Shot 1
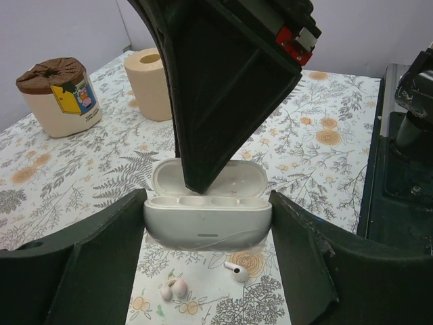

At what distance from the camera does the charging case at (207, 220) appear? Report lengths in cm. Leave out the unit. 12.8
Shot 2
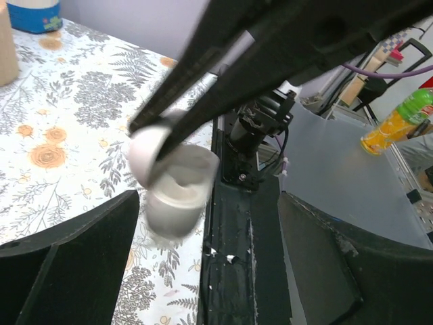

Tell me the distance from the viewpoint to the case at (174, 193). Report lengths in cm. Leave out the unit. 10.6
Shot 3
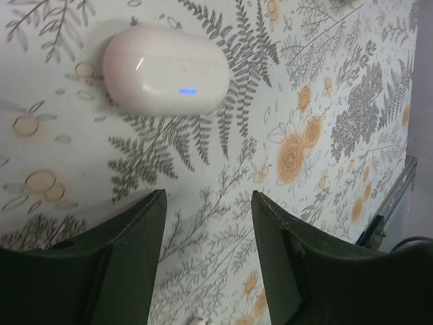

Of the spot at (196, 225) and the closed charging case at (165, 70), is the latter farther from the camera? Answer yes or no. no
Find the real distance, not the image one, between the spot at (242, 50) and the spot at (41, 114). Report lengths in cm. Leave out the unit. 12.6
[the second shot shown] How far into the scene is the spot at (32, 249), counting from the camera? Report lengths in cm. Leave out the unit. 6.8
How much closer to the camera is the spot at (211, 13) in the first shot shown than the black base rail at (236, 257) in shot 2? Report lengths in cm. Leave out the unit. 26.2
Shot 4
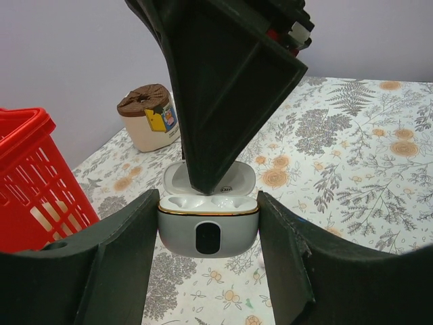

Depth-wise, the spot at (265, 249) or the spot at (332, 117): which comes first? spot at (265, 249)
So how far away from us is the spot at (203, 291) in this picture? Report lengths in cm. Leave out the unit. 35.1
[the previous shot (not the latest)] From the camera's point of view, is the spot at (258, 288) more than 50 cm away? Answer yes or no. no
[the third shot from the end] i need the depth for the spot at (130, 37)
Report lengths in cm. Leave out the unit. 64.9
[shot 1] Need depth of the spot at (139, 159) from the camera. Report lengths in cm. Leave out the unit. 45.6
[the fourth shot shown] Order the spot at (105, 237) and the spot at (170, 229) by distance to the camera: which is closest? spot at (105, 237)
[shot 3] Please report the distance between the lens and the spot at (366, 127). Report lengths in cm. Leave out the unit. 35.4
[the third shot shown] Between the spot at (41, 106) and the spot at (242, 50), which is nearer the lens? spot at (41, 106)
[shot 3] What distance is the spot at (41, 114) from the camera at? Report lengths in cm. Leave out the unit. 10.9
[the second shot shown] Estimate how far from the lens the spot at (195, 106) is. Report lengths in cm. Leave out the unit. 9.7
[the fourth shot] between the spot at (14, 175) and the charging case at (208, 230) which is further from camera spot at (14, 175)
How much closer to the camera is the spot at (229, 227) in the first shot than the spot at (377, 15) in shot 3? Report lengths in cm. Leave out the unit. 17.8
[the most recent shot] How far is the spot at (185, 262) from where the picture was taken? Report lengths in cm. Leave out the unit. 39.0
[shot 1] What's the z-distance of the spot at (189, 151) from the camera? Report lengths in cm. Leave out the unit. 13.8
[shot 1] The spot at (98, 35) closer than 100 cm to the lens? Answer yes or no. yes
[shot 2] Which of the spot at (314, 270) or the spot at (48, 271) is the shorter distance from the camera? spot at (48, 271)
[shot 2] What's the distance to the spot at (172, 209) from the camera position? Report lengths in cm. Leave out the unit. 9.8
